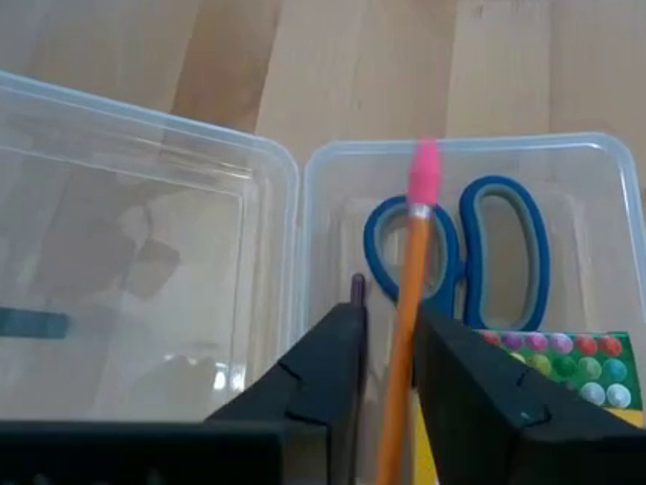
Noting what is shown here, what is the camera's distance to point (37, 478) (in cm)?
3.6

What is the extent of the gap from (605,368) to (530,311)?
0.04m

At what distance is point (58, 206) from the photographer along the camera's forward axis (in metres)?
0.26

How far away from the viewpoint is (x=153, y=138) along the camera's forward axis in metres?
0.26

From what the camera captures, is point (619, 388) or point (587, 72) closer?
point (619, 388)

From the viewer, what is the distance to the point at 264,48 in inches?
10.63

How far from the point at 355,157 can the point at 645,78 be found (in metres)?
0.14

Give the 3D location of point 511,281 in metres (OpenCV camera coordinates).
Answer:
(0.080, 0.017, 0.207)

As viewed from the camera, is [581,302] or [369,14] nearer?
[581,302]

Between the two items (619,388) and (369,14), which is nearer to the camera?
(619,388)

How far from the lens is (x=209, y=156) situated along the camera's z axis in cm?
25.2

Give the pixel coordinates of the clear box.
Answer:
(620, 240)

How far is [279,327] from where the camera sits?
221 millimetres

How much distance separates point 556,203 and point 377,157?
0.270 ft

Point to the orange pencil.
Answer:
(407,295)

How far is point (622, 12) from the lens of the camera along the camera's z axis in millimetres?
242

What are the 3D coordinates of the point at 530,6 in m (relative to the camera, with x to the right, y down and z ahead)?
(0.108, -0.123, 0.252)

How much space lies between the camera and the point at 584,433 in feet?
0.18

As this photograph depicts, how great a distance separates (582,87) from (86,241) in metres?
0.26
